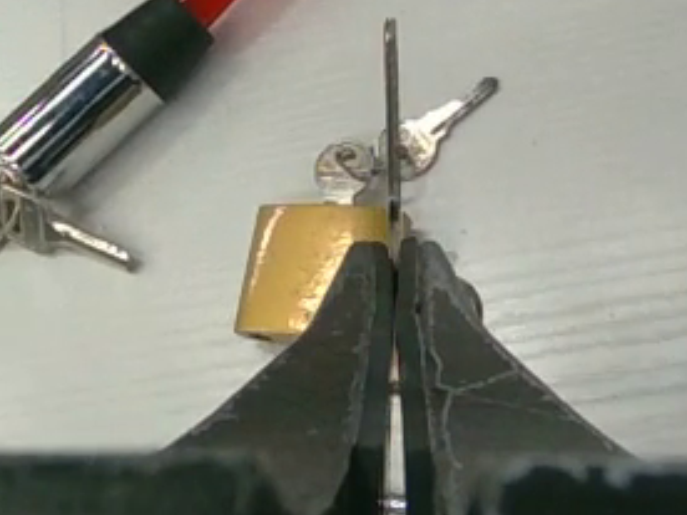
**Question:** Tell me the distance between the surface at (x=262, y=349) and the surface at (x=466, y=65). Report lengths in m. Return JSON.
**Answer:** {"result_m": 0.085}

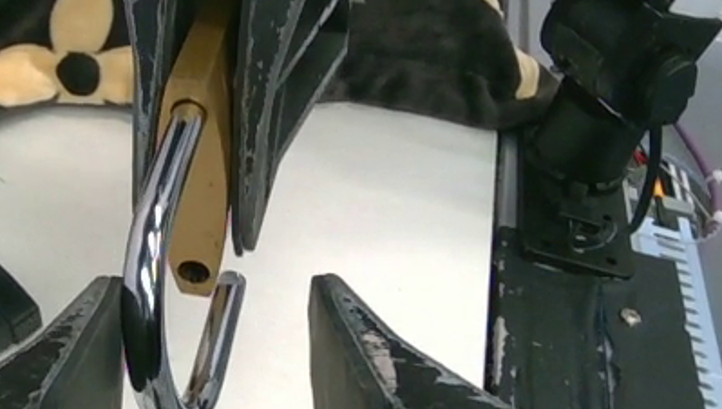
**Question:** Tell me the distance between the surface at (x=256, y=263) and the surface at (x=214, y=102). Report lengths in m. Return JSON.
**Answer:** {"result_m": 0.288}

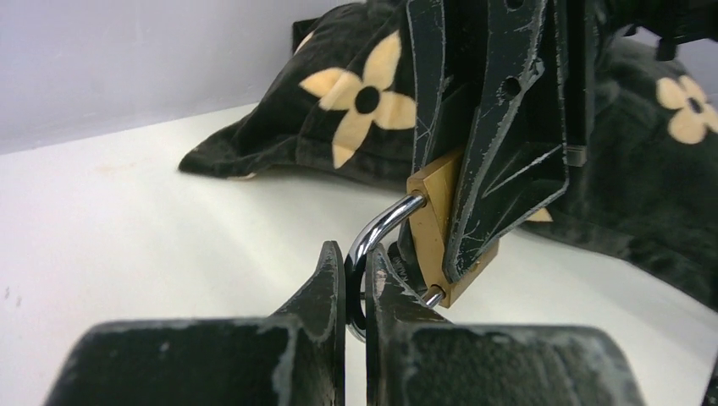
**Question:** Tell me the distance between the surface at (x=13, y=167) and the surface at (x=677, y=65). Report lengths in m. Return JSON.
**Answer:** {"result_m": 0.849}

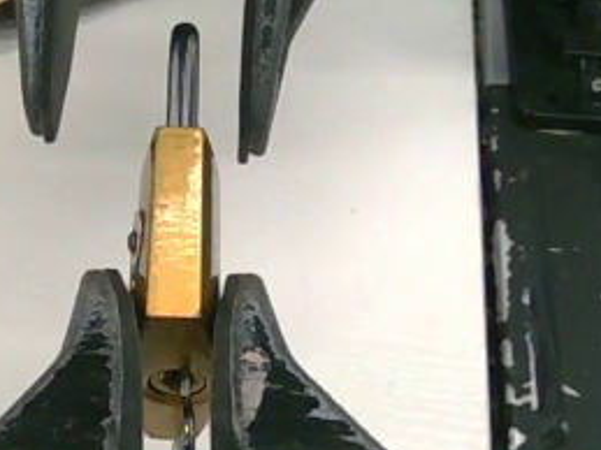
**Question:** Tell me the distance between the surface at (x=230, y=316) and the surface at (x=537, y=138). Report lengths in m. Return JSON.
**Answer:** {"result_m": 0.346}

